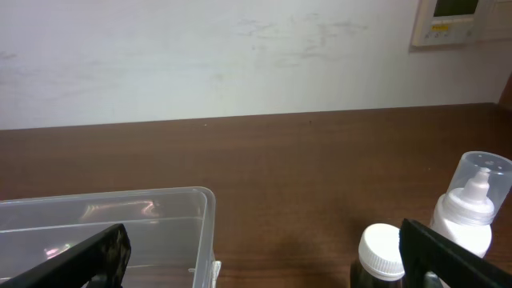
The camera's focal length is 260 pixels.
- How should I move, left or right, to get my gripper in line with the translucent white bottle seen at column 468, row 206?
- right
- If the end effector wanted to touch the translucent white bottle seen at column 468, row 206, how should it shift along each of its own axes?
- right: 15.2 cm / down: 4.6 cm / forward: 7.7 cm
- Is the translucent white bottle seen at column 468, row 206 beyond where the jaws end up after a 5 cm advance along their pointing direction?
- yes
